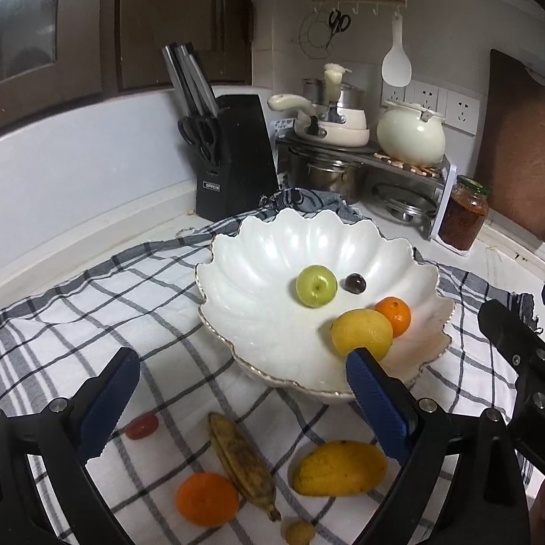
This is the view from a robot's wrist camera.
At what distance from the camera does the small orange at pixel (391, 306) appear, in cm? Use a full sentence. The camera sees the small orange at pixel (391, 306) at a depth of 25.7cm.
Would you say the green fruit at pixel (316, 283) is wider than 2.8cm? Yes.
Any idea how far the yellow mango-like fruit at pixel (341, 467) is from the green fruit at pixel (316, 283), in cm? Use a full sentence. The straight-line distance between the yellow mango-like fruit at pixel (341, 467) and the green fruit at pixel (316, 283) is 19.0cm.
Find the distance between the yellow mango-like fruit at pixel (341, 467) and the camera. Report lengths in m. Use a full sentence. The range from the camera to the yellow mango-like fruit at pixel (341, 467) is 0.148m.
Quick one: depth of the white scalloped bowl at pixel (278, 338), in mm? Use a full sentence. From the viewpoint of this photo, the white scalloped bowl at pixel (278, 338) is 279mm away.
